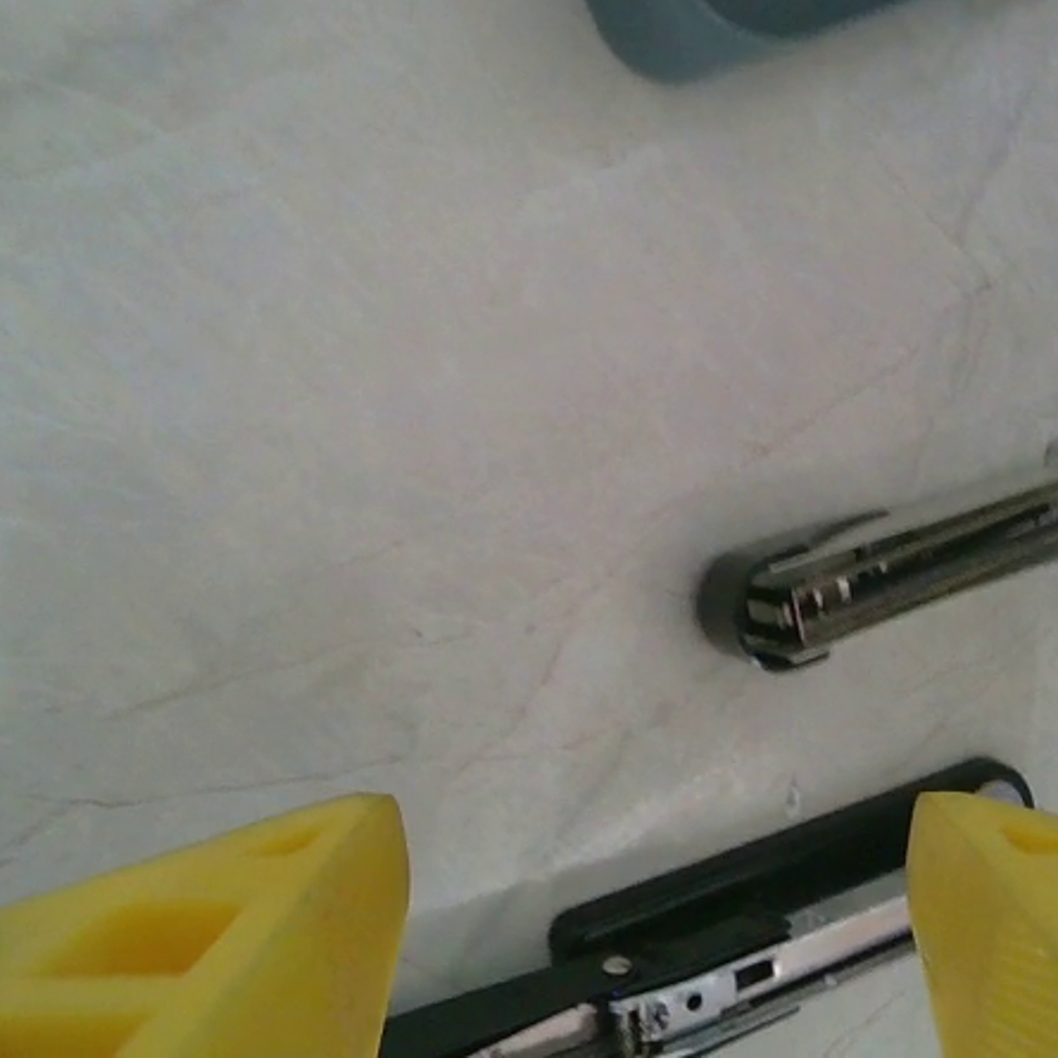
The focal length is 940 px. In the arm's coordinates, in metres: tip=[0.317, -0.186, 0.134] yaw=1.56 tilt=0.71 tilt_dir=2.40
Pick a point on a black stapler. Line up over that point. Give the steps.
Black stapler: pixel (783, 902)
Where the gripper would land: (378, 687)
Offset right in the image: about 0.093 m
Offset up in the image: about -0.058 m
Image right, in the arm's axes = (cos(yaw), sin(yaw)) = (cos(1.56), sin(1.56)) = (0.011, 1.000)
Image up, in the arm's axes = (-sin(yaw), cos(yaw)) = (-1.000, 0.011)
Move = offset right * image right + offset up * image up = 0.093 * (0.011, 1.000) + (-0.058) * (-1.000, 0.011) = (0.059, 0.092) m
Goal = tip + move = (0.317, -0.186) + (0.059, 0.092) = (0.376, -0.094) m
Distance to move = sqrt(0.059^2 + 0.092^2) = 0.109 m
Lined up before moving (within 0.02 m)? 0.109 >= 0.02, so no
